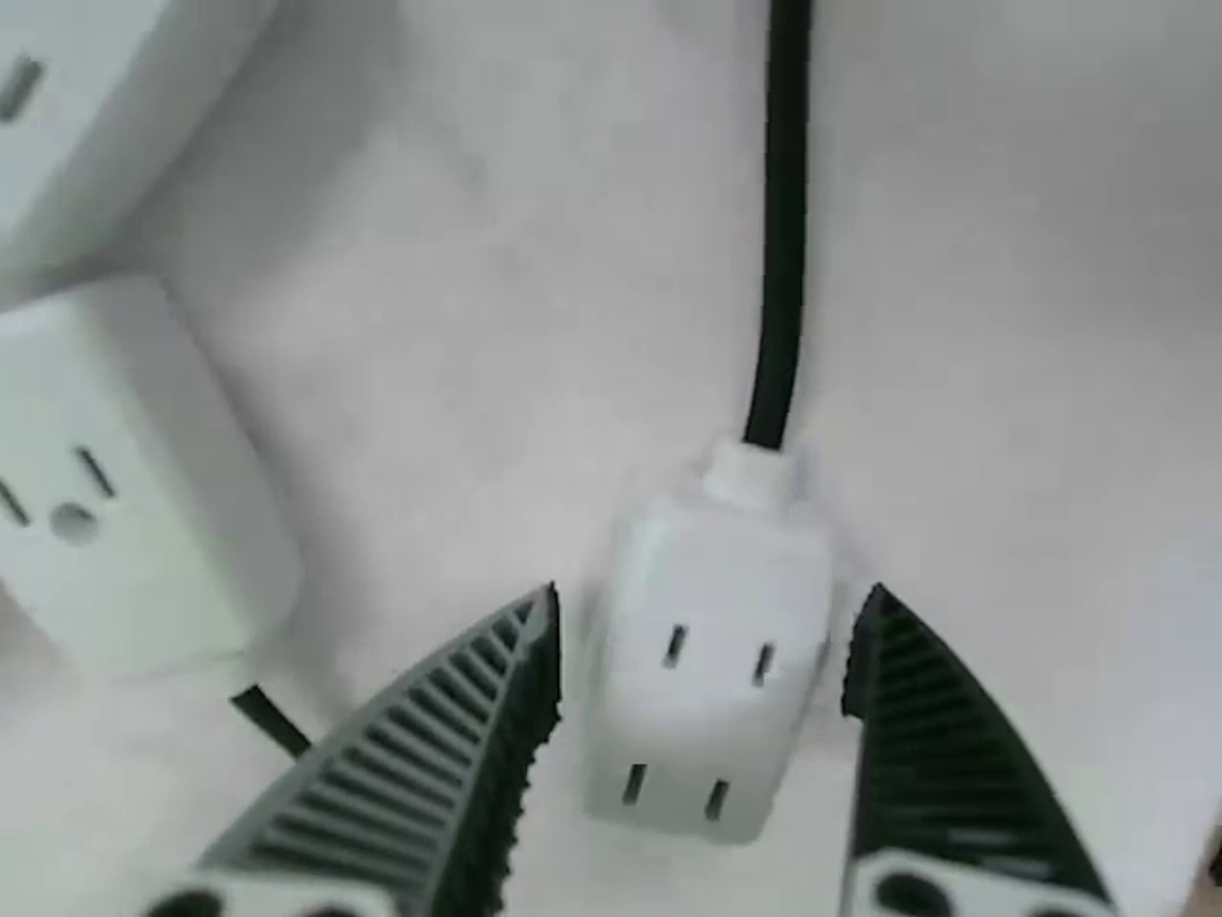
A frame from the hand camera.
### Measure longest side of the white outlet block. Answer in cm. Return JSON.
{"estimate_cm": 6.0}

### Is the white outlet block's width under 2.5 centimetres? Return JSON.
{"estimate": false}

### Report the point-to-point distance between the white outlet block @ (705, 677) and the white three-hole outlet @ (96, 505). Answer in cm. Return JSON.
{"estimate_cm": 8.7}

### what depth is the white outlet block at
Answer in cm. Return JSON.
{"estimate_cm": 12.4}

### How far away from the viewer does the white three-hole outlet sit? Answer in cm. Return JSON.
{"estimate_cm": 11.6}

